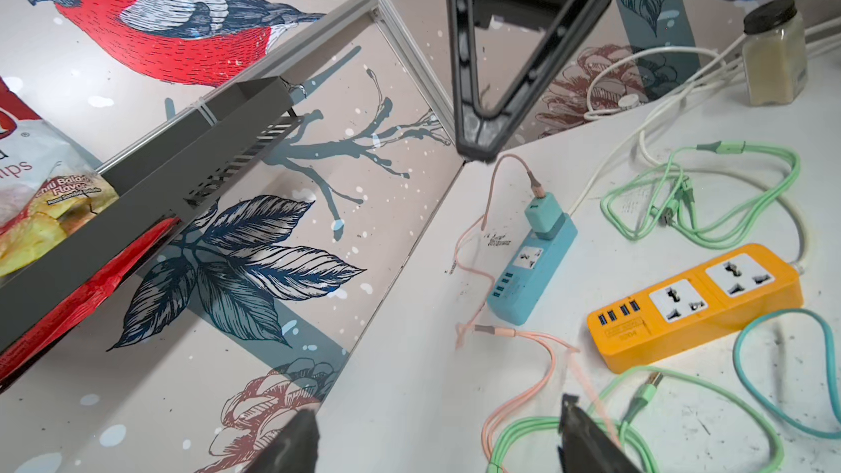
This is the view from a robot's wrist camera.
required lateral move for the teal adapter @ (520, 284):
Right.
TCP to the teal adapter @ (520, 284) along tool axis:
29 centimeters.
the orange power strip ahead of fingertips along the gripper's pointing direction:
17 centimeters.
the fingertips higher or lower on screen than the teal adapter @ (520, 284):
Lower.
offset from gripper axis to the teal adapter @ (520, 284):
Right: 11 centimeters and down: 16 centimeters.
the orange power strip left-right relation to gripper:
Right.
